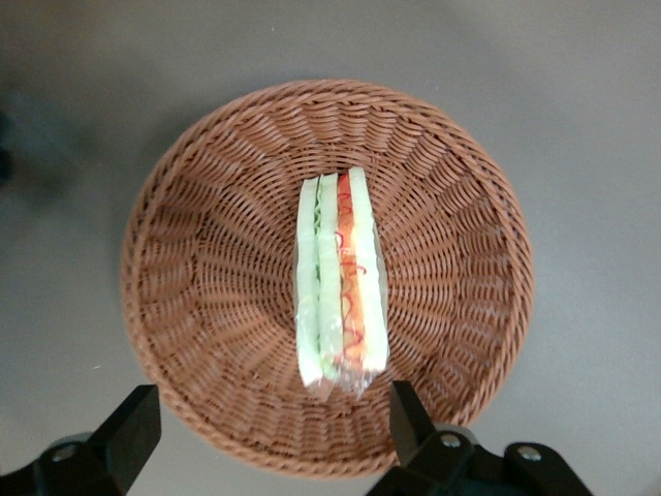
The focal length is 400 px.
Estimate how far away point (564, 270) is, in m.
0.343
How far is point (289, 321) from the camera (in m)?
0.327
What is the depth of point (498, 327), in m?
0.297
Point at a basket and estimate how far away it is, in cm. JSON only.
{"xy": [208, 268], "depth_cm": 32.3}
